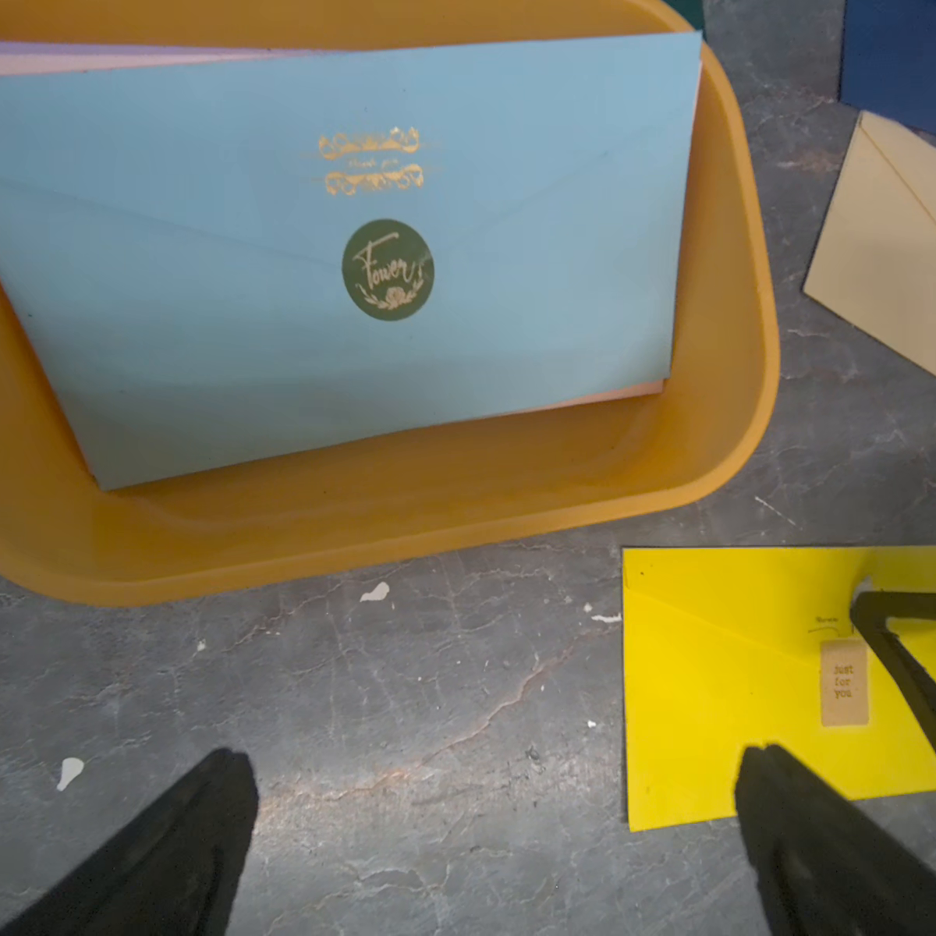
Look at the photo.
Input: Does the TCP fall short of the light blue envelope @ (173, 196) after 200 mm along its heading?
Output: no
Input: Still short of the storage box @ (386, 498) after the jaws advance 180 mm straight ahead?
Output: no
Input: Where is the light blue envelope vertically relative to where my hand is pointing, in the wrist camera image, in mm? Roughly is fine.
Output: up 86 mm
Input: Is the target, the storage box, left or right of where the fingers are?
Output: left
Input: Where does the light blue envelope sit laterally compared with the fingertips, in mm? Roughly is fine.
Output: left 91 mm
